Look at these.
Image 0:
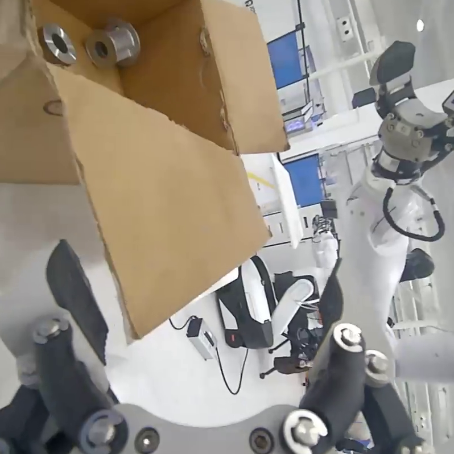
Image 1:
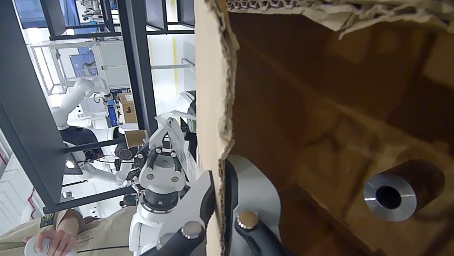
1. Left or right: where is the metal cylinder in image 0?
left
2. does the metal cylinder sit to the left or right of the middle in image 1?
right
